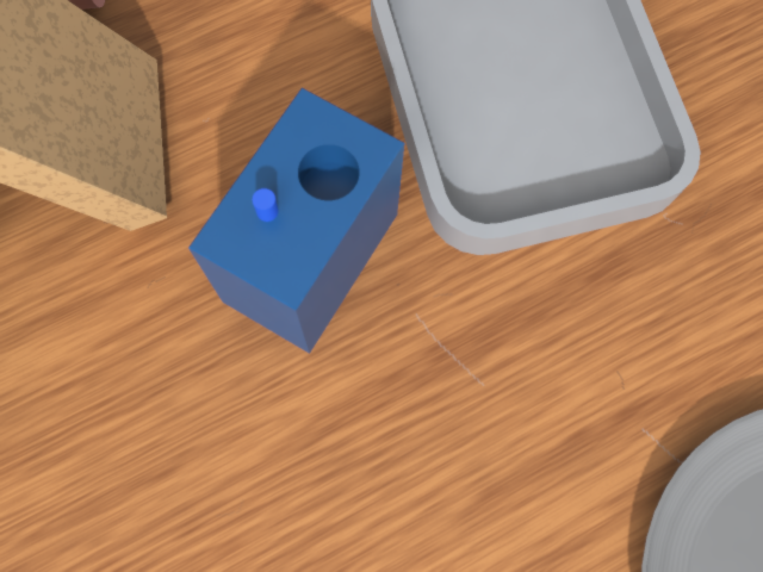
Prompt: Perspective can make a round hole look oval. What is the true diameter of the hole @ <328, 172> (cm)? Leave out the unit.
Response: 1.9

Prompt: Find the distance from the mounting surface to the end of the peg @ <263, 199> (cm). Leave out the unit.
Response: 0.9

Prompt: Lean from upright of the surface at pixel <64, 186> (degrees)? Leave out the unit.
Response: 0

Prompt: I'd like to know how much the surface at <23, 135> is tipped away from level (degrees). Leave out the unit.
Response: 63

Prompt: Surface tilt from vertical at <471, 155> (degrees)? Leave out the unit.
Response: 90

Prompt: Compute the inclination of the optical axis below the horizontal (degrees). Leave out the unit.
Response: 73

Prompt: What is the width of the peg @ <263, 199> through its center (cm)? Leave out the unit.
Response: 0.7

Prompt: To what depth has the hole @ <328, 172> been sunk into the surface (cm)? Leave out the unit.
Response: 1.3

